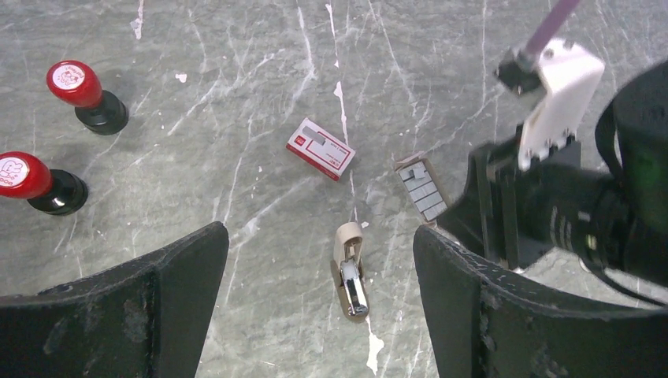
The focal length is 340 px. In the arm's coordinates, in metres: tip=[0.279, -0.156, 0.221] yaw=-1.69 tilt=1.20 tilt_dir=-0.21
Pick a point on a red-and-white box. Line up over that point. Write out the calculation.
Red-and-white box: at (313, 145)
Spot straight below the gripper: (281, 267)
Error right in the picture ≈ 0.027 m
Error up in the picture ≈ 0.129 m
Picture right, in the arm's axes = (cos(yaw), sin(yaw)) = (cos(-1.69), sin(-1.69)) = (-0.119, -0.993)
Picture up, in the arm's axes = (-sin(yaw), cos(yaw)) = (0.993, -0.119)
Move = error right · picture right + error up · picture up = 0.027 · (-0.119, -0.993) + 0.129 · (0.993, -0.119) = (0.125, -0.042) m
New position = tip + move = (0.279, -0.156) + (0.125, -0.042) = (0.404, -0.198) m
Distance to move = √(0.125² + (-0.042)²) = 0.132 m
Lined up to begin with (within 0.02 m)? 0.132 ≥ 0.02, so no
